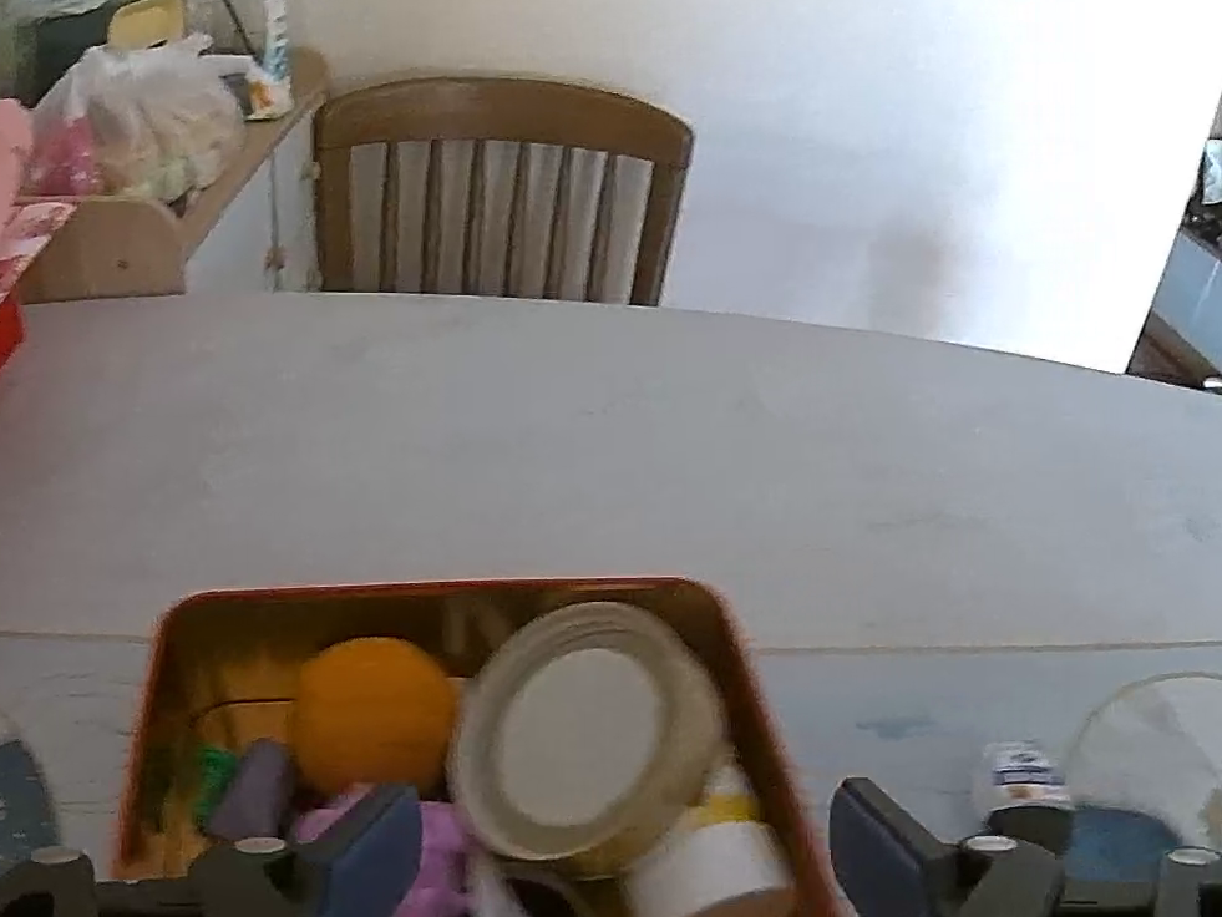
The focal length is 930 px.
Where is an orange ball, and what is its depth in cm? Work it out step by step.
Pixel: (376, 708)
Edges: (292, 717), (455, 717)
Apparent span = 455 - 292 = 163 px
True span ≈ 4.8 cm
Distance = focal length × true span / apparent span = 930 × 4.8 / 163 = 27.4 cm
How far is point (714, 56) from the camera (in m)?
1.04
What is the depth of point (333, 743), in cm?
25.3
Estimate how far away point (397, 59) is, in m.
1.00
